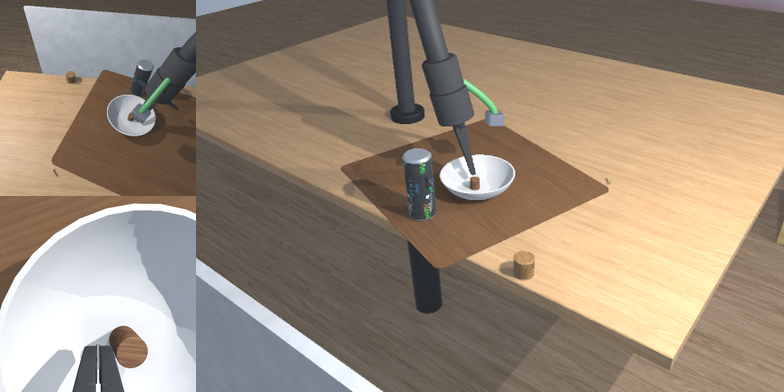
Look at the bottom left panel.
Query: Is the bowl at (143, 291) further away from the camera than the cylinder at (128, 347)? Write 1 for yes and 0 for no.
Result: 1
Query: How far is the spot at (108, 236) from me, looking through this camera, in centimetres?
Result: 9.7
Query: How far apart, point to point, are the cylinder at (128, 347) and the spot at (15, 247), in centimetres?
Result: 9.7
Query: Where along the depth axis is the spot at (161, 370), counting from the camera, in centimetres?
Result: 13.7
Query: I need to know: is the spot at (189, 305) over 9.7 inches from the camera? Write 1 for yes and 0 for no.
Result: 0
